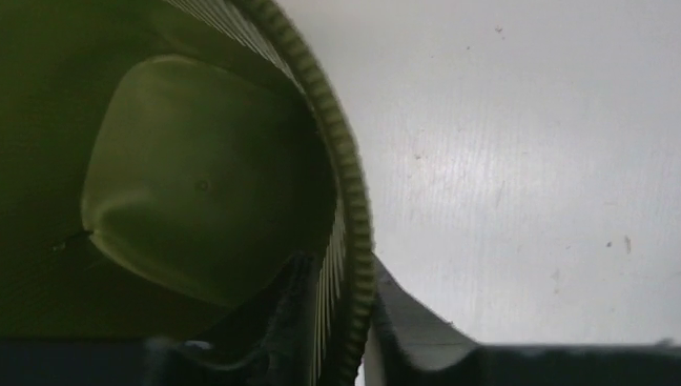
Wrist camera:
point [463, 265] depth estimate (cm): 40.4
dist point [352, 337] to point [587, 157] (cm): 36.6
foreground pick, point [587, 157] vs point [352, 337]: point [352, 337]
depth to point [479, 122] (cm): 38.5
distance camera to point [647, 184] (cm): 38.9
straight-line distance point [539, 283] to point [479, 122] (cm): 15.3
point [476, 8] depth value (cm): 37.3
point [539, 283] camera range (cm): 40.4
